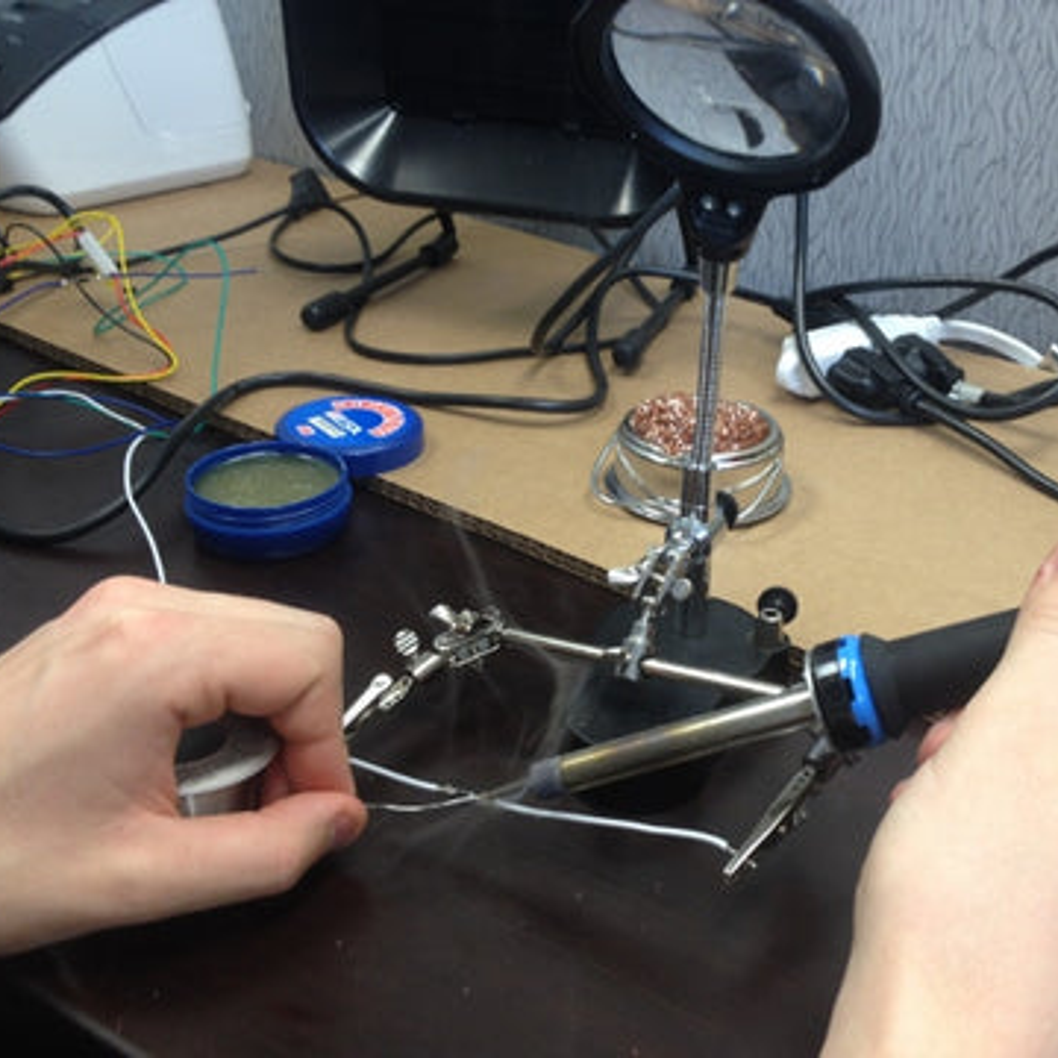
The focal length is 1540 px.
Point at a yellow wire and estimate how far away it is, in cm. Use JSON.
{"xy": [124, 301], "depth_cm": 78.0}
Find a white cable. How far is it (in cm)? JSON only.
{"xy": [530, 809], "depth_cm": 47.1}
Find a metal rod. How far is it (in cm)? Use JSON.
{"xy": [671, 745], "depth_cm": 43.2}
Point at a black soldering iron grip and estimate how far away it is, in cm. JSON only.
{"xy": [933, 668], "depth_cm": 41.7}
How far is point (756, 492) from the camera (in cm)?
62.8
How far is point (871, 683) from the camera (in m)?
0.415
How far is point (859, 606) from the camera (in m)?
0.566
